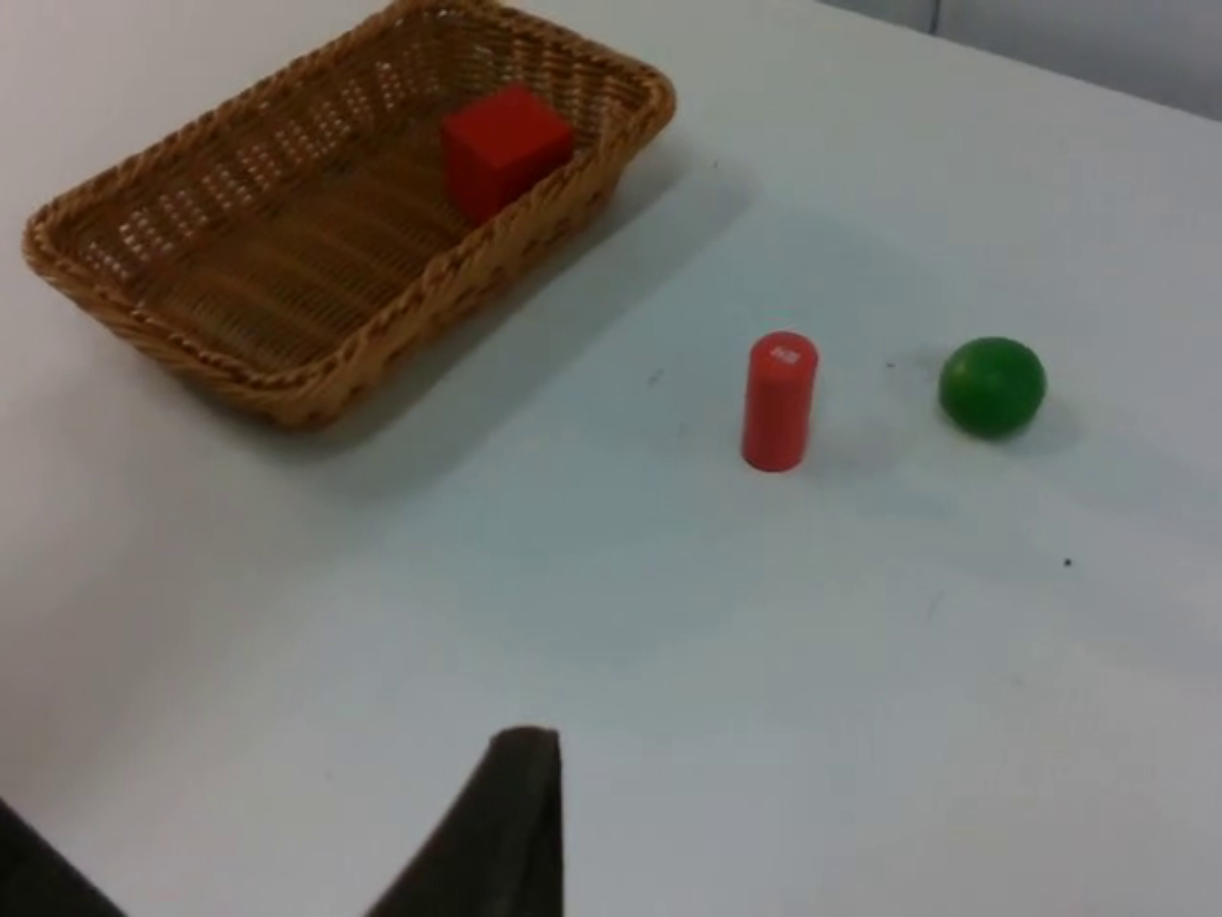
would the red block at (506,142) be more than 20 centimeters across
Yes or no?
no

